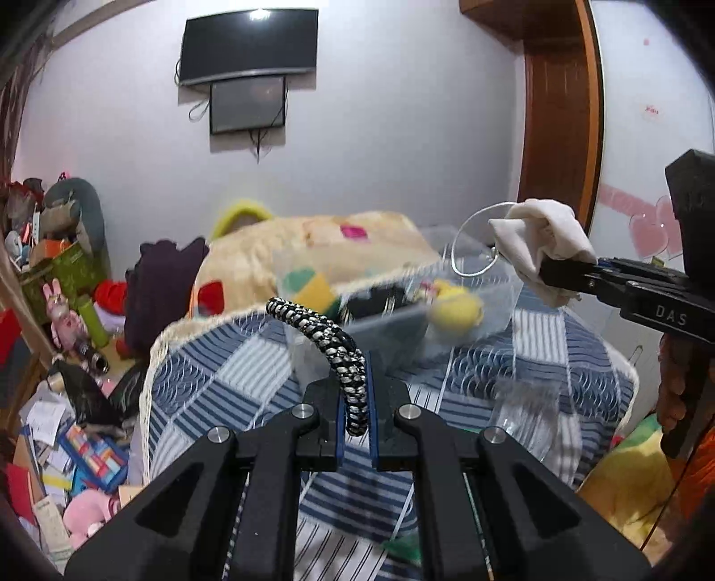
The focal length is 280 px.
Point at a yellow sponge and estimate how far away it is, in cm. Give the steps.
Pixel: (316, 295)
Opposite edges: (305, 285), (330, 309)
Span in the image = √((330 − 305)² + (309 − 285)²) = 35 px
True span ≈ 2.8 cm
Distance from the camera = focal length × true span ÷ span in the image = 280 × 2.8 ÷ 35 = 22.4 cm
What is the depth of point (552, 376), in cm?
23.0
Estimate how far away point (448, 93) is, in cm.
144.0
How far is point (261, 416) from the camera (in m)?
0.217
